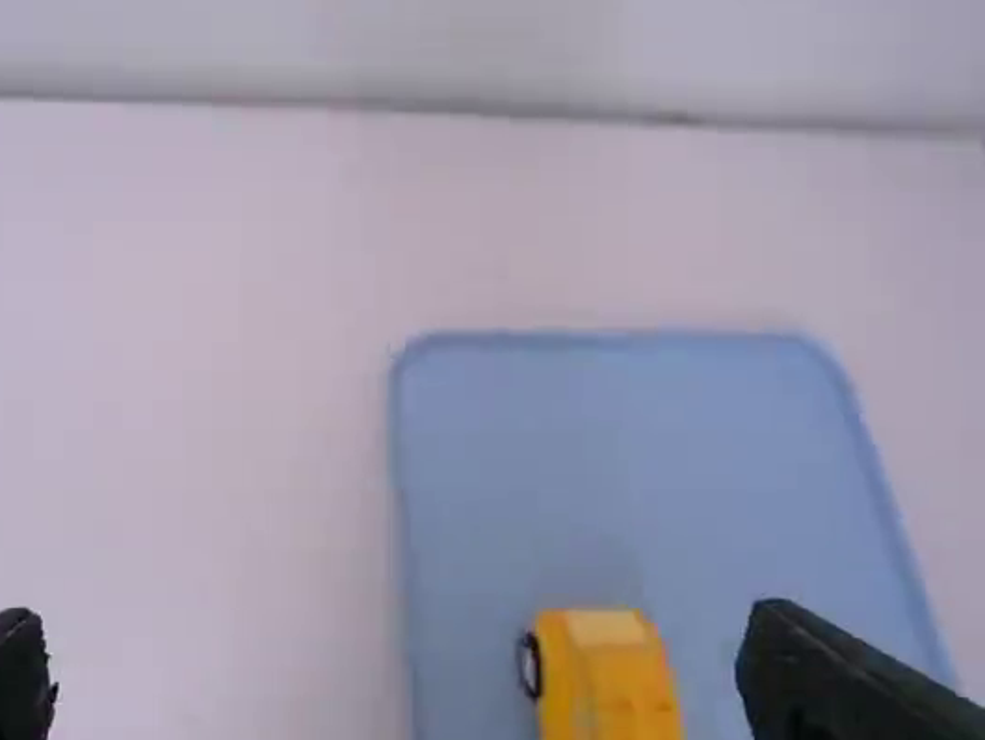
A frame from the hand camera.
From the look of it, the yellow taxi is 10.5 inches from the camera.
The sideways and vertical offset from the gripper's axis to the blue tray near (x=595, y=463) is 4.2 inches to the right and 5.4 inches down.
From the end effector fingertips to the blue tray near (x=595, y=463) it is 12.3 inches.
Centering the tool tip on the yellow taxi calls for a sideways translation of 3.3 inches to the right.
